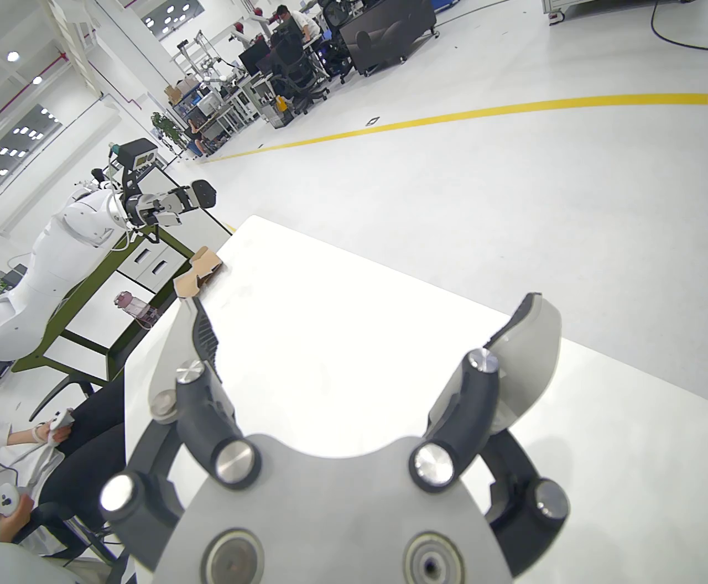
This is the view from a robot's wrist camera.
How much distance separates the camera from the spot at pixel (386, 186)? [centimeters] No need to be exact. approximately 169 cm
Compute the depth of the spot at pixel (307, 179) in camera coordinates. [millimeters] approximately 2386 mm
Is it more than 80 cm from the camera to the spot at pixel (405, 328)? no
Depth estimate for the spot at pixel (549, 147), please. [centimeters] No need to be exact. approximately 119 cm
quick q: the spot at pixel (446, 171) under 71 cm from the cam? no
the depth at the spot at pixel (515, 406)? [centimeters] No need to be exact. approximately 7 cm
